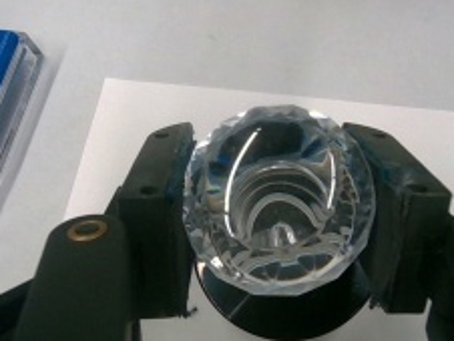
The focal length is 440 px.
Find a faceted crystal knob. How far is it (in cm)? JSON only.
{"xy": [278, 197], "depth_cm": 10.0}
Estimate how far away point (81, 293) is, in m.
0.063
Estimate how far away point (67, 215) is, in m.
0.145
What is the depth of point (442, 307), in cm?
8.0
